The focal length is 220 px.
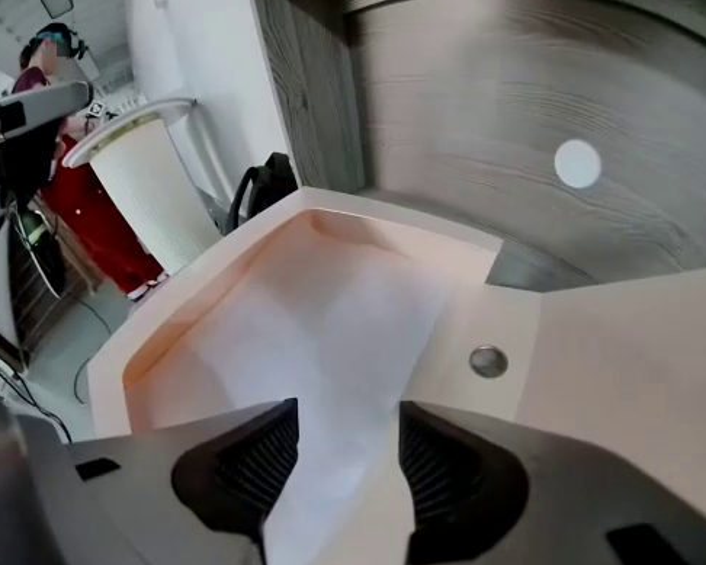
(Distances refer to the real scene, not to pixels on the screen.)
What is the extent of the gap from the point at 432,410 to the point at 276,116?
61.1 cm

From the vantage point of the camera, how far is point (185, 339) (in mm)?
166

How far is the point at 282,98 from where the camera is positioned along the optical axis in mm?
222

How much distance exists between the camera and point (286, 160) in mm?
469

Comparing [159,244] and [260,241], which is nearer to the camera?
[260,241]

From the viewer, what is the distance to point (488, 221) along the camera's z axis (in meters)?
0.269

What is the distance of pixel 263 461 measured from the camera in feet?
0.208

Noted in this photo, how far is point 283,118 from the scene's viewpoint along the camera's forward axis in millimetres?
239

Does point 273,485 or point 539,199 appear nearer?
point 273,485

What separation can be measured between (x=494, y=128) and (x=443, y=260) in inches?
6.61

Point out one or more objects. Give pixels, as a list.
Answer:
- open pale wooden drawer [167,311]

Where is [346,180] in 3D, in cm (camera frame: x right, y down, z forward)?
(-1.1, -17.7, 36.4)

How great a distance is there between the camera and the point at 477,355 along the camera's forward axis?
0.492ft

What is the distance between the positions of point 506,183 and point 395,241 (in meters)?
0.164

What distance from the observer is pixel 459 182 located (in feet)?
0.880

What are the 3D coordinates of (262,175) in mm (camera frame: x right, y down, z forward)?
(-207, -250, 459)

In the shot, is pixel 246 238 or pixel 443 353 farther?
pixel 246 238

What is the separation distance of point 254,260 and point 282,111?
0.649 feet
